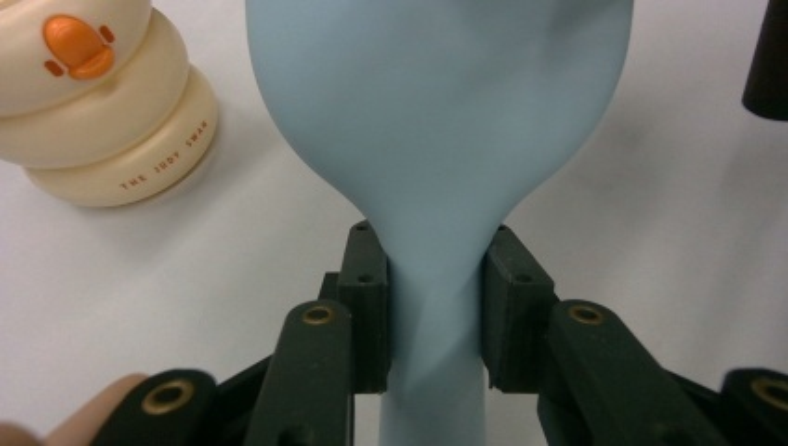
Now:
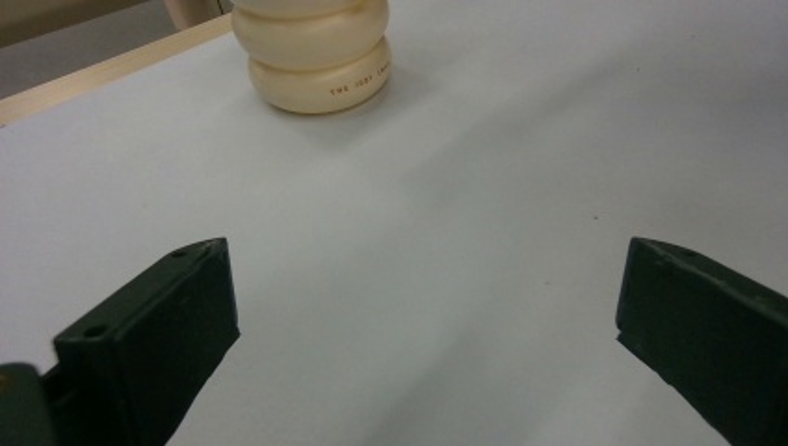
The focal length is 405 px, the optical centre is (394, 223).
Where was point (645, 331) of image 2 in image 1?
on the gripper
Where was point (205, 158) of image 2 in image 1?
out of view
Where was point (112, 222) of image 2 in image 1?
out of view
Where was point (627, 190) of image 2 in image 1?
hidden
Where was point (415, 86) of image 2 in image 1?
[254, 140]
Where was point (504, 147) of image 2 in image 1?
hidden
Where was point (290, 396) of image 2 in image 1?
out of view
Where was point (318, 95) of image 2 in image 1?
[109, 191]
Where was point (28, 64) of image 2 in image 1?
out of view
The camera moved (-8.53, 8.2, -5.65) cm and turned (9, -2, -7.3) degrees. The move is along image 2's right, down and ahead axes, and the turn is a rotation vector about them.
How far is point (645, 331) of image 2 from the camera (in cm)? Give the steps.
In image 1: it moves with the camera, so can't triangulate
Depth ≈ 8.4 cm
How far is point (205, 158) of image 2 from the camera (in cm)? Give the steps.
In image 1: out of view, so can't triangulate
Depth ≈ 26.0 cm
